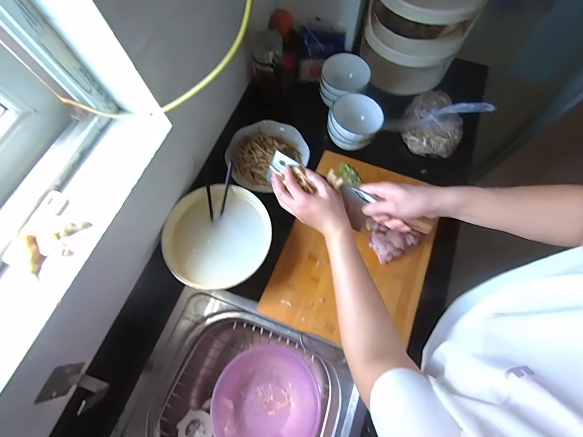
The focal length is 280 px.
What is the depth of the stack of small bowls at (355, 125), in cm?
64.9
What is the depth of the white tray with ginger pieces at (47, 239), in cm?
39.2
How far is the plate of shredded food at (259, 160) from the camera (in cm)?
65.6
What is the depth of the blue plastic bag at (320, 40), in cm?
71.0
